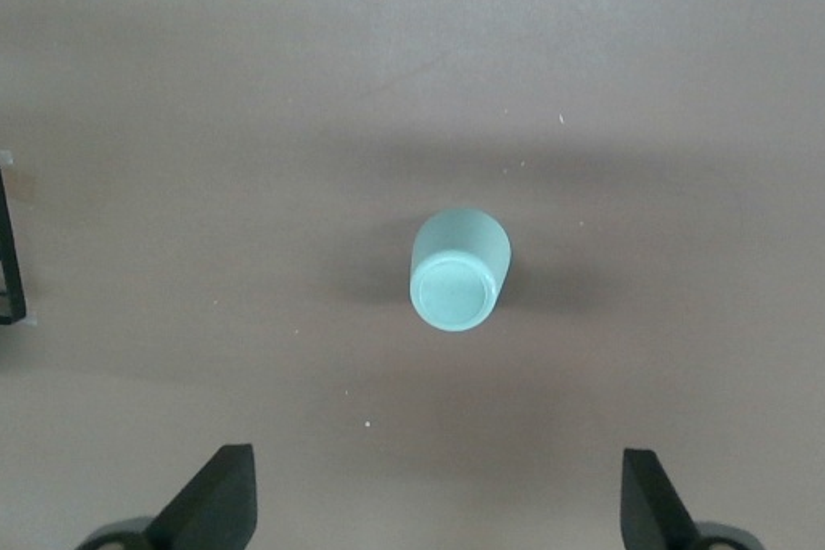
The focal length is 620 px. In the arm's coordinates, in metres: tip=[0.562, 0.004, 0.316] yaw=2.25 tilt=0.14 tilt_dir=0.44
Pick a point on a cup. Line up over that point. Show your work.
Cup: pixel (459, 270)
Spot straight below the gripper: (481, 213)
Error right in the picture ≈ -0.013 m
Error up in the picture ≈ -0.021 m
Picture right, in the arm's axes = (cos(yaw), sin(yaw)) = (cos(2.25), sin(2.25)) = (-0.628, 0.778)
Picture up, in the arm's axes = (-sin(yaw), cos(yaw)) = (-0.778, -0.628)
Move = error right · picture right + error up · picture up = -0.013 · (-0.628, 0.778) + (-0.021) · (-0.778, -0.628) = (0.025, 0.003) m
Goal = tip + move = (0.562, 0.004) + (0.025, 0.003) = (0.587, 0.007) m
Length of the move = √(0.025² + 0.003²) = 0.025 m
Lined up before moving (within 0.02 m)? 0.025 ≥ 0.02, so no
